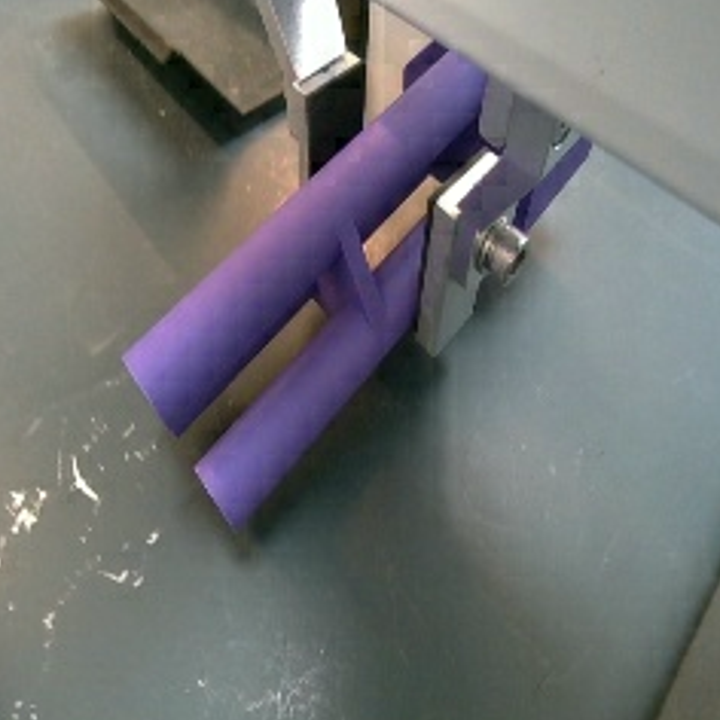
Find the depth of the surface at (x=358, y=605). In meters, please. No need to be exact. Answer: 0.12 meters
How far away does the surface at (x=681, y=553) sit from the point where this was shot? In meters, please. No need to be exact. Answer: 0.13 meters
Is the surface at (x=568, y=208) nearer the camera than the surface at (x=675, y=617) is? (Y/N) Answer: N
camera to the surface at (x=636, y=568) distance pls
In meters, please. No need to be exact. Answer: 0.13 meters
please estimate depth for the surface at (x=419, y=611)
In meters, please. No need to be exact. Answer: 0.12 meters
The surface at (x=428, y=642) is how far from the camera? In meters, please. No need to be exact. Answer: 0.12 meters
